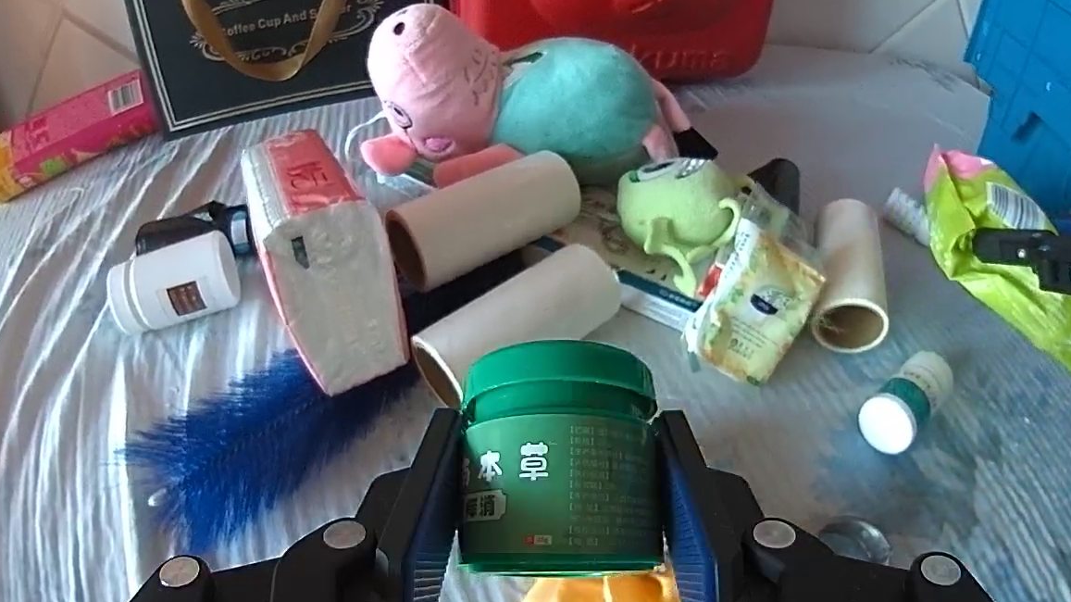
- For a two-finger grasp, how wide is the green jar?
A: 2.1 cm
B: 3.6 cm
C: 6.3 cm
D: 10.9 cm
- B
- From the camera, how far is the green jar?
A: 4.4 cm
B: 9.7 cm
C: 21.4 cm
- B
